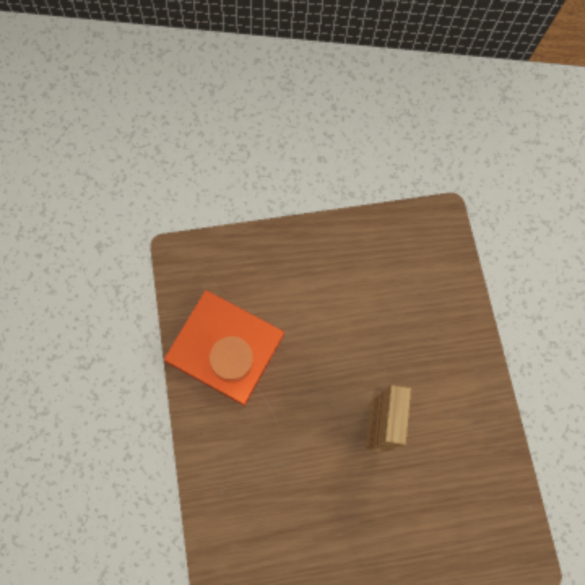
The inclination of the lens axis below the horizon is 73°.
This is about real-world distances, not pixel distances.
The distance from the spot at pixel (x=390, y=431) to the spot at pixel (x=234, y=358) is 12.9 centimetres.
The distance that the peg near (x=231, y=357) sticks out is 1.7 centimetres.
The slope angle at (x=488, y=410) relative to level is 0°.
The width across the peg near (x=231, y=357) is 3.2 centimetres.
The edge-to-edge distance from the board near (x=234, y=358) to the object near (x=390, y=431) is 8.3 centimetres.
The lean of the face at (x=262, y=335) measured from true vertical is 90°.
